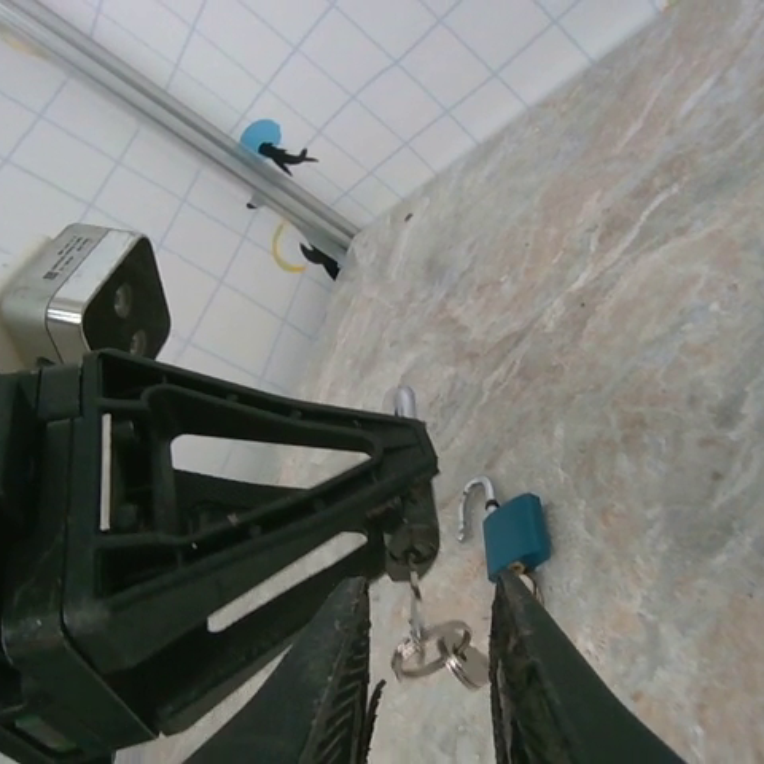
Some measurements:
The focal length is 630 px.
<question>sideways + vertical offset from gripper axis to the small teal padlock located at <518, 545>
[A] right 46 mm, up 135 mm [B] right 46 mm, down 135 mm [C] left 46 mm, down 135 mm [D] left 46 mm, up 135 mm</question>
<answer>B</answer>
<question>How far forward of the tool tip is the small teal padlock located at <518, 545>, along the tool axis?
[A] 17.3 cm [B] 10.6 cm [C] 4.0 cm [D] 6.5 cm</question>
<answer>A</answer>
